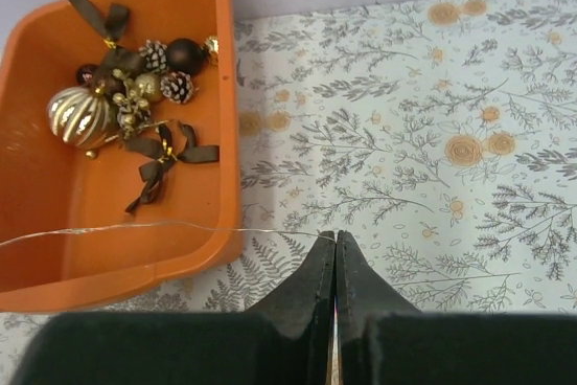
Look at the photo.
If the photo were read like a map with north at the top, which of the dark ball located at (186, 58) or the gold striped ball located at (82, 118) would be further south? the gold striped ball
If this photo were printed on thin paper and held up to a light, would the gold striped ball located at (82, 118) look to the left or right of the dark ball located at (186, 58) when seen from the front? left
If a crop box centered on the gold striped ball located at (82, 118) were slid until it was centered on the dark ball located at (186, 58), would it slide right or left? right
